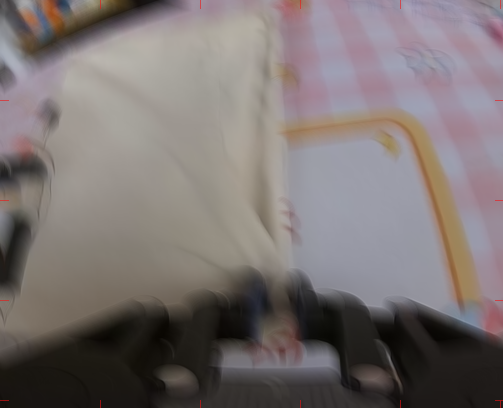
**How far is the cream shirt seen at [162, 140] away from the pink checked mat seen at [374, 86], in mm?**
Going straight from the cream shirt seen at [162, 140] to the pink checked mat seen at [374, 86] covers 162 mm.

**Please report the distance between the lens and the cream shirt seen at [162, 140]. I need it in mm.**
Seen from the camera, the cream shirt seen at [162, 140] lies at a depth of 206 mm.

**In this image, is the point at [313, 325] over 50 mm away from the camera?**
yes

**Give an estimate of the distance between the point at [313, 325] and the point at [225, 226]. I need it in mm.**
The estimated distance from the point at [225, 226] to the point at [313, 325] is 85 mm.

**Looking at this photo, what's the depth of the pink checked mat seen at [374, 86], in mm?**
From the lens, the pink checked mat seen at [374, 86] is about 231 mm away.

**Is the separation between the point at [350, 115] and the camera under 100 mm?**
no

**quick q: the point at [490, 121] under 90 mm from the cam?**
no

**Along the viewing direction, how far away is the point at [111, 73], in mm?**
The point at [111, 73] sits 261 mm from the camera.

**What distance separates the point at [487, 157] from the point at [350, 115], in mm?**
The estimated distance from the point at [350, 115] to the point at [487, 157] is 101 mm.

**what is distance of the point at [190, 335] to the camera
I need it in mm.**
The distance between the lens and the point at [190, 335] is 75 mm.

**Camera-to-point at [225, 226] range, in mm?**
From the viewpoint of this photo, the point at [225, 226] is 165 mm away.

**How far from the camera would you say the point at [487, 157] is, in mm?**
The z-distance from the camera to the point at [487, 157] is 174 mm.

